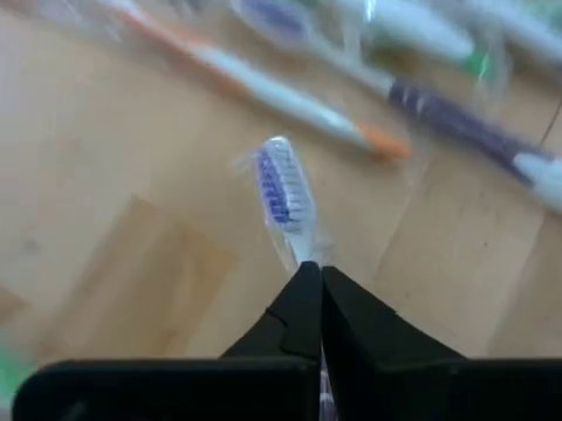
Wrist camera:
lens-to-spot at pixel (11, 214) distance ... 0.131 m
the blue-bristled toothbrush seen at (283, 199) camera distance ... 0.130 m
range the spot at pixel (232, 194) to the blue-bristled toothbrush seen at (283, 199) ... 0.019 m
